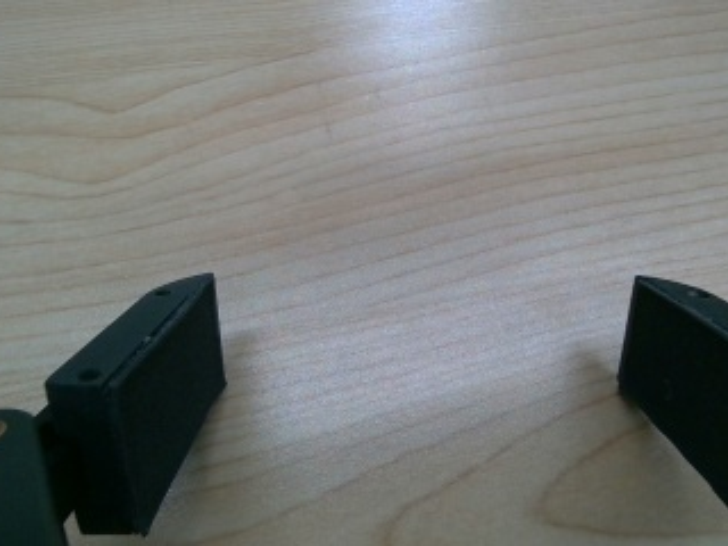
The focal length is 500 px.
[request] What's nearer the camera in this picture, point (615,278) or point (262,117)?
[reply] Point (615,278).
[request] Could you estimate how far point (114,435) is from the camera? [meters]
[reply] 0.062 m.
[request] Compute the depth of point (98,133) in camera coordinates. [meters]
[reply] 0.134 m.
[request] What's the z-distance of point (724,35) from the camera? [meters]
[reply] 0.149 m.
